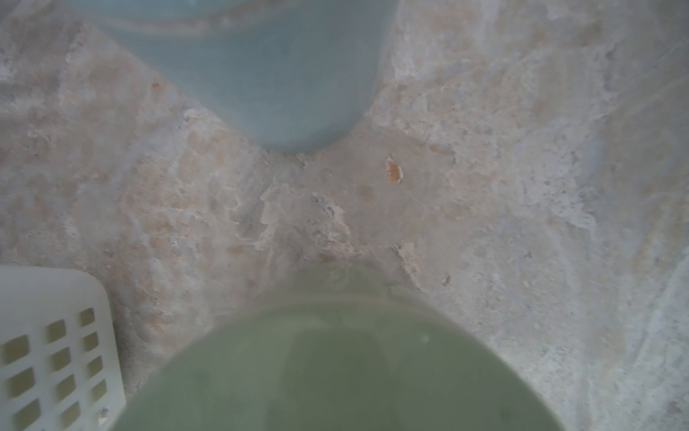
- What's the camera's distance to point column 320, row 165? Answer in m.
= 0.118
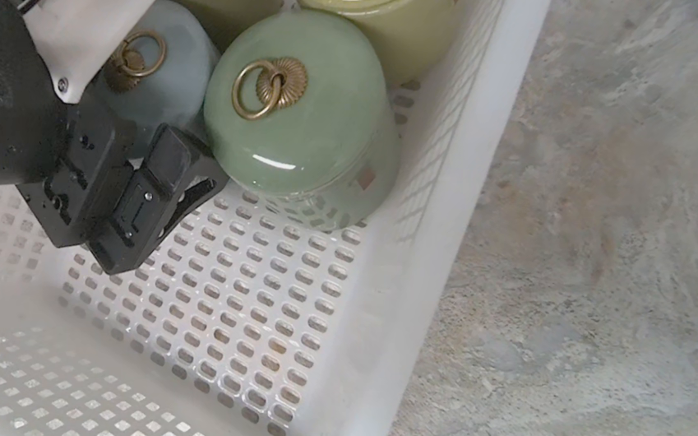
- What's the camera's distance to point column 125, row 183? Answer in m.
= 0.236
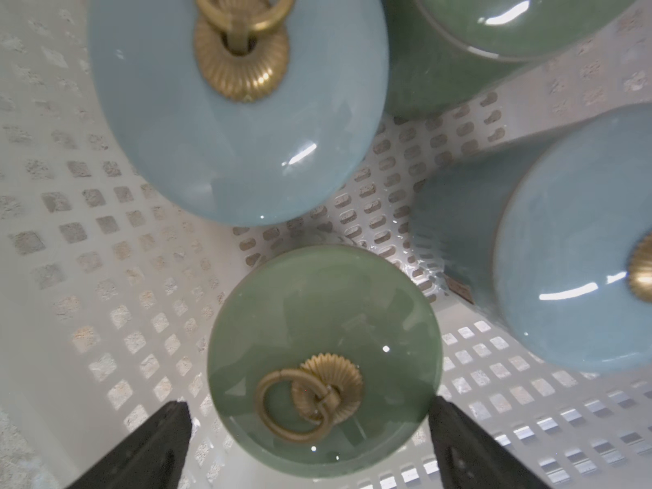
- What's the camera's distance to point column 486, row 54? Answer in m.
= 0.083
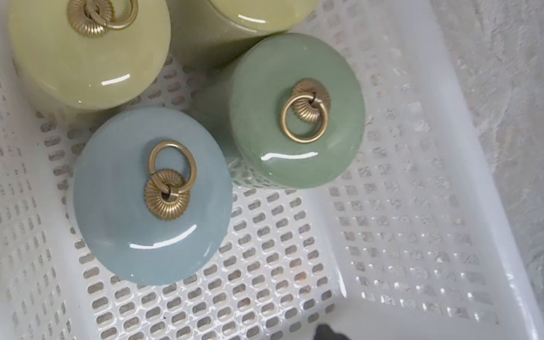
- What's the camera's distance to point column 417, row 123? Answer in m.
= 0.272
